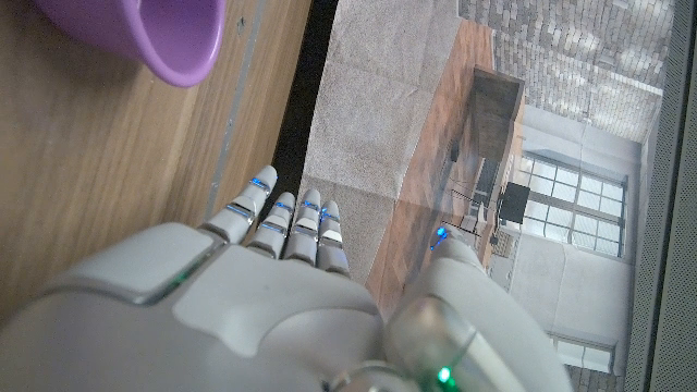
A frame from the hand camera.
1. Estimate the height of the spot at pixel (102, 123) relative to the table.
around 0.000 m
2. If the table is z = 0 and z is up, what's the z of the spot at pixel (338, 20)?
around 0.067 m
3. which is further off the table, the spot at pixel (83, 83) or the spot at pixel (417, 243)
the spot at pixel (417, 243)
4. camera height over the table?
around 0.108 m
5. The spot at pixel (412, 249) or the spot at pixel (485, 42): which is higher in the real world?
the spot at pixel (485, 42)
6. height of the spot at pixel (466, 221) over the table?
around 0.423 m
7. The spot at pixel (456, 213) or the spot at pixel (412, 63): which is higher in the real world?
the spot at pixel (456, 213)
